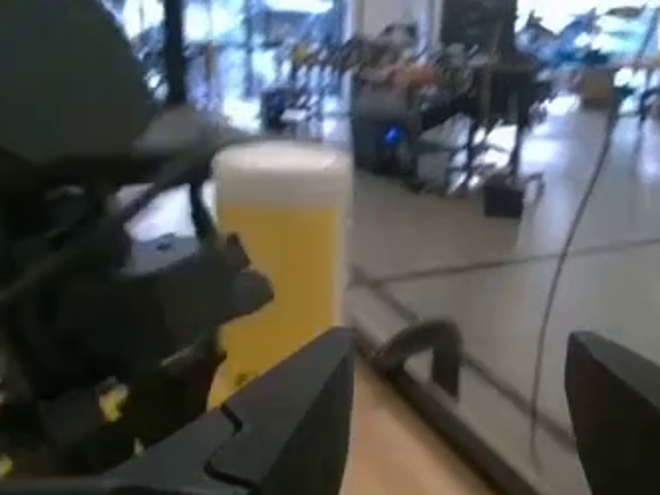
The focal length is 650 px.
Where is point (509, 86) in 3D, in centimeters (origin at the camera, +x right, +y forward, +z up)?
(126.6, 438.4, 112.9)

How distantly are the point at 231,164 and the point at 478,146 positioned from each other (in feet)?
14.34

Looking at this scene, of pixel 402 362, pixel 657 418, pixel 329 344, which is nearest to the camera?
pixel 657 418

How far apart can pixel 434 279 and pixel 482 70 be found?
1899 mm

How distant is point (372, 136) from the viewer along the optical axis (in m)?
5.02

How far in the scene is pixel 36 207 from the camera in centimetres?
24.9

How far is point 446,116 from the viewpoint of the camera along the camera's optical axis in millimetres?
4826

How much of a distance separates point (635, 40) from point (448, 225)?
2.22 meters

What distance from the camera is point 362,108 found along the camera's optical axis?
501.3cm

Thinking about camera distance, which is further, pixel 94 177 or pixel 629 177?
pixel 629 177

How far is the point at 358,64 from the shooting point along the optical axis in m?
4.98

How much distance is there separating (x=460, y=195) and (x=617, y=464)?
4.73 meters

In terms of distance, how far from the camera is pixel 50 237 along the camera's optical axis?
25.3 cm

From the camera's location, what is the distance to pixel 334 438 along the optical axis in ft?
0.29

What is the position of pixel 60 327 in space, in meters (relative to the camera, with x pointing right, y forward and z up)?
(-0.100, 0.256, -0.030)

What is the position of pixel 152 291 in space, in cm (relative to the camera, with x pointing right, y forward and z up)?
(-6.3, 24.2, -1.6)

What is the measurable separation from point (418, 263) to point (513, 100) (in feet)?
5.60

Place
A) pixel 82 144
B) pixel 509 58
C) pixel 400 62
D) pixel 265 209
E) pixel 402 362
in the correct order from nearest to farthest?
1. pixel 82 144
2. pixel 265 209
3. pixel 402 362
4. pixel 509 58
5. pixel 400 62

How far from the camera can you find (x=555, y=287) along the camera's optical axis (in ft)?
10.14

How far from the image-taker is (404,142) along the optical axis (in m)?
4.93

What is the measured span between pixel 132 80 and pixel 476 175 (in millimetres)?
4604

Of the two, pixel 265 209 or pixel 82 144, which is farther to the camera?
pixel 265 209

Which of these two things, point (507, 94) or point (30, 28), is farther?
point (507, 94)
